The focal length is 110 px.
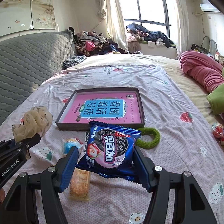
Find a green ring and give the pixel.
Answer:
[151, 137]

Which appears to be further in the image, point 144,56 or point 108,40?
point 108,40

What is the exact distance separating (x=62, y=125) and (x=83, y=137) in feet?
0.30

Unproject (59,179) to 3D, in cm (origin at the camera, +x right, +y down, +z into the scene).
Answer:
(-3.7, 4.7, 5.6)

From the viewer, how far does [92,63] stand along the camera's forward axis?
1.10m

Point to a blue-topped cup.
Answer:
(71, 145)

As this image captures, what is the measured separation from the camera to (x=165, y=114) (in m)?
0.36

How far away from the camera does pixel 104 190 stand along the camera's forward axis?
0.18m

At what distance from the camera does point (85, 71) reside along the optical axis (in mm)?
805

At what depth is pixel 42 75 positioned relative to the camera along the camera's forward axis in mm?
812

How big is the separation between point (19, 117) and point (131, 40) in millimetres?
2658

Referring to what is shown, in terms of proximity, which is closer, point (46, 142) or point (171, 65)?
point (46, 142)

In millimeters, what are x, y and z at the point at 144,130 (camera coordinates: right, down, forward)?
(96, 53, 298)

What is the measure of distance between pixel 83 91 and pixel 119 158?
0.46m

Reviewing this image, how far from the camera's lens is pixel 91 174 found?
8.40 inches

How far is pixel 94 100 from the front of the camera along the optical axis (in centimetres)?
46.9

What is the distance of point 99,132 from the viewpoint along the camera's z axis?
0.387 feet

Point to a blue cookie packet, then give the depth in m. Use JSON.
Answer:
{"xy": [111, 150], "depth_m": 0.103}

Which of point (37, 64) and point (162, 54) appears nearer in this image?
point (37, 64)

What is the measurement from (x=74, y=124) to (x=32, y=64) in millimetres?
831
